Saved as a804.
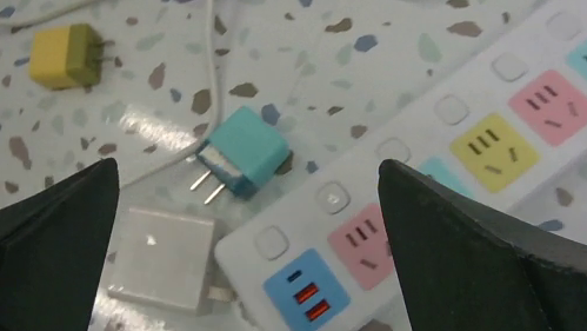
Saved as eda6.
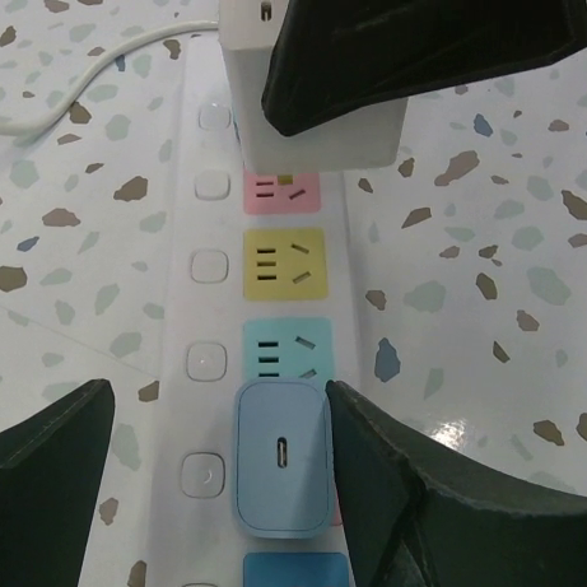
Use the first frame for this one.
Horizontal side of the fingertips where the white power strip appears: right
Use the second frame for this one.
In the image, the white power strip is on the left.
